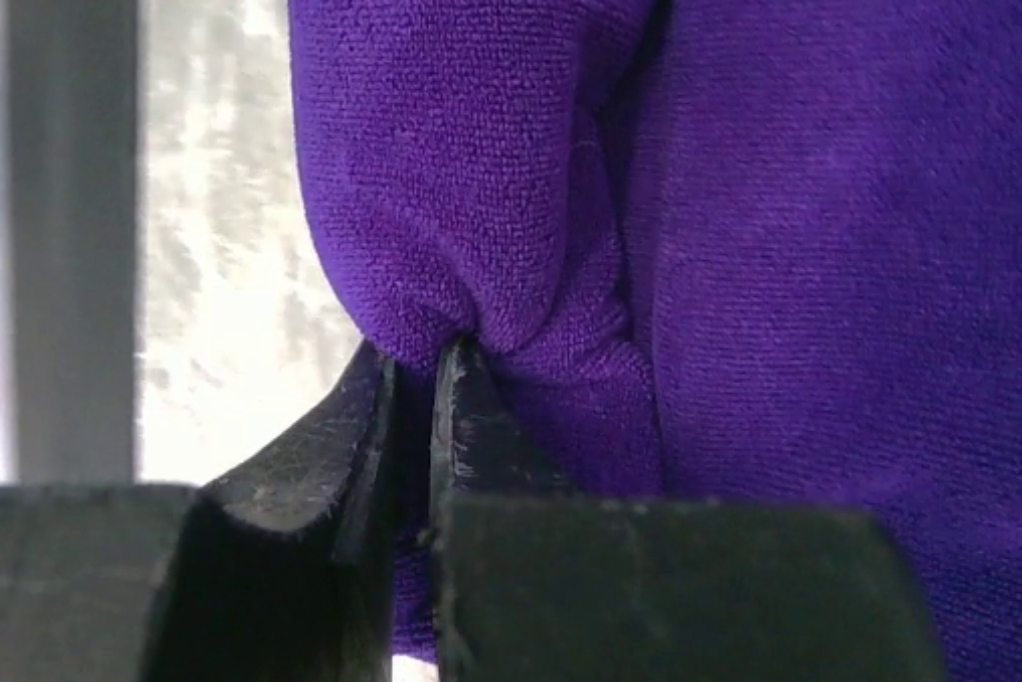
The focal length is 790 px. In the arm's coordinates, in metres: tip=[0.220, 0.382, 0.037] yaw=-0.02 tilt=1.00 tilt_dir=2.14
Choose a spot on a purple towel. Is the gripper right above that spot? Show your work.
Purple towel: at (689, 93)
Spot straight below the gripper: (492, 330)
Error right in the picture ≈ 0.046 m
Error up in the picture ≈ 0.046 m
Picture right, in the arm's axes = (cos(yaw), sin(yaw)) = (cos(-0.02), sin(-0.02)) = (1.000, -0.020)
Picture up, in the arm's axes = (-sin(yaw), cos(yaw)) = (0.020, 1.000)
Move = error right × picture right + error up × picture up = 0.046 × (1.000, -0.020) + 0.046 × (0.020, 1.000) = (0.047, 0.045) m
Target = tip + move = (0.220, 0.382) + (0.047, 0.045) = (0.267, 0.427) m
Length of the move = √(0.047² + 0.045²) = 0.065 m
Lined up (within 0.02 m)? 0.065 ≥ 0.02, so no
